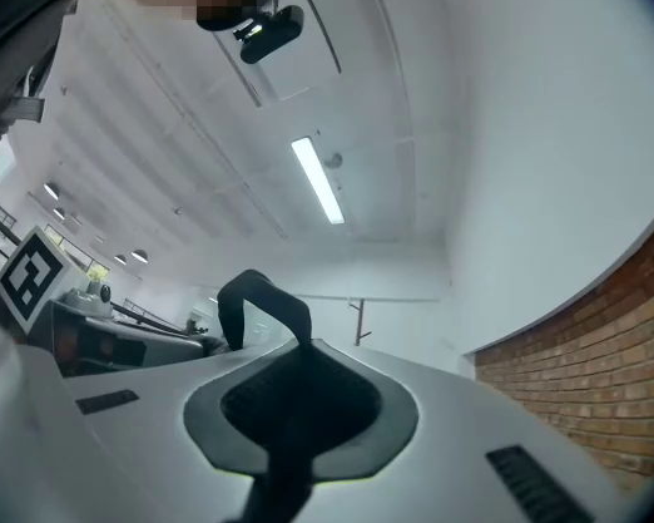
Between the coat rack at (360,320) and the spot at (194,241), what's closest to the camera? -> The coat rack at (360,320) is closest.
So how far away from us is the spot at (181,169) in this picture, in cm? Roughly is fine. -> It's about 272 cm away.
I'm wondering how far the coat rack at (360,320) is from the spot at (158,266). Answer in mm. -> About 7658 mm.
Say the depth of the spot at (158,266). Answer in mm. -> It's 5528 mm away.
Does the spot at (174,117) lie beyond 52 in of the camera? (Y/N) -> Y.
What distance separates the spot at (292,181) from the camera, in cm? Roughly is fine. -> Maybe 268 cm.
